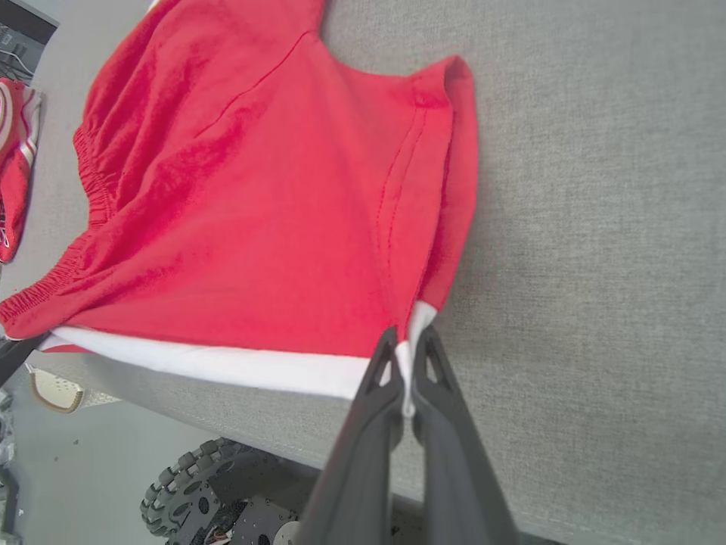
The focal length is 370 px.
How far does the garment at 261,211 lie from the point of view of this shot?
[A] 14.5 cm
[B] 21.2 cm
B
Give me the range from the camera to point 654,185.
[A] 25.4 cm
[B] 12.4 cm
B
Is it the case that point 551,258 lies farther from the camera than point 295,440?
[A] No
[B] Yes
A
distance from the garment at 261,211 to point 654,185?
[A] 18.1 cm
[B] 12.6 cm
A
